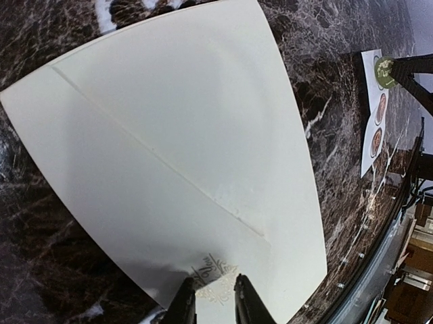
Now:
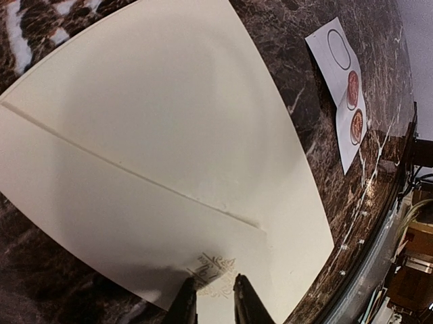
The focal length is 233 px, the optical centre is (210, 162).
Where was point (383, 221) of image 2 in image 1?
[388, 230]
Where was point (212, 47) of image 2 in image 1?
[266, 56]
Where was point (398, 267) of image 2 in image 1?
[397, 279]
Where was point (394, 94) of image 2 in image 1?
[404, 108]
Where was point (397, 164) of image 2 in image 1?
[403, 175]
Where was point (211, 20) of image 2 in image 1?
[265, 32]
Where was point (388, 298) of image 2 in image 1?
[385, 309]
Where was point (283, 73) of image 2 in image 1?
[316, 83]
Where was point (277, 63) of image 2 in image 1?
[312, 73]
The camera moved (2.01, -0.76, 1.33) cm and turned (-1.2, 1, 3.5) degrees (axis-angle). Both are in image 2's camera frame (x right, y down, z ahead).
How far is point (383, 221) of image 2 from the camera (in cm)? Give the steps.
Same point in image 1: (388, 230)
Lens distortion: too large to triangulate
Depth ≈ 31.8 cm
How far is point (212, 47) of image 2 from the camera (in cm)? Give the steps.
Same point in image 1: (266, 56)
Lens distortion: too large to triangulate
Depth ≈ 8.4 cm
